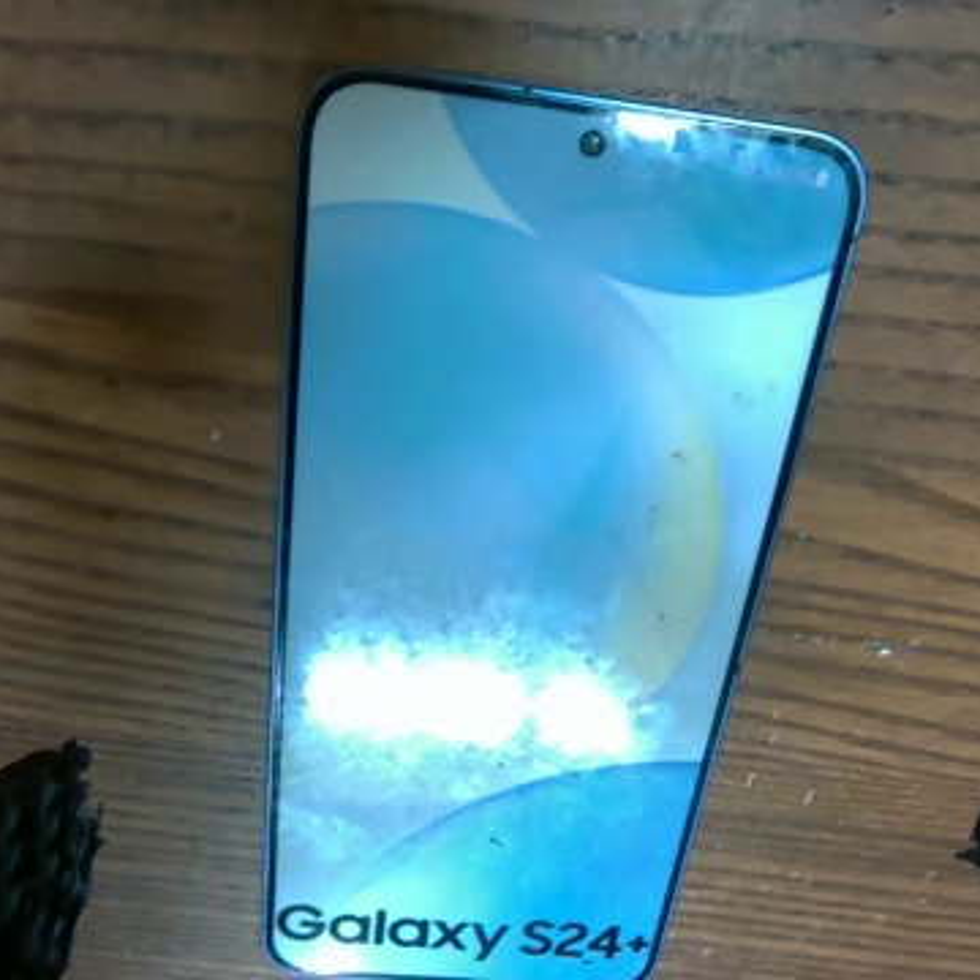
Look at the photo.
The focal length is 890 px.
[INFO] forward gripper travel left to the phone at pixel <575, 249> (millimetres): 50
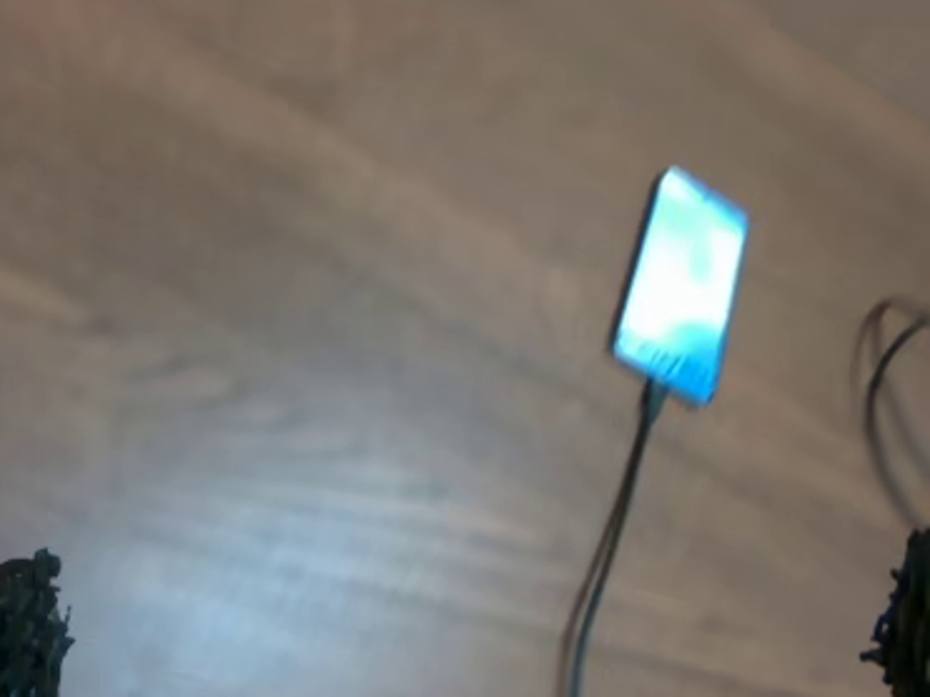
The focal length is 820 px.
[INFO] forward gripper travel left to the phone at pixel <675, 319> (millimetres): 393
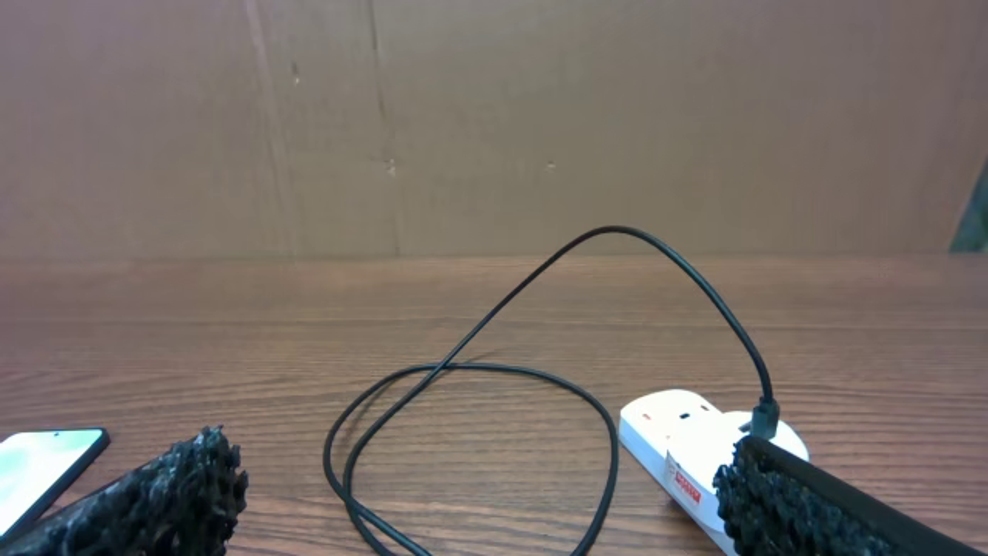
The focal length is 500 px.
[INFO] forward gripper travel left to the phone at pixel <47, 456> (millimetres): 186
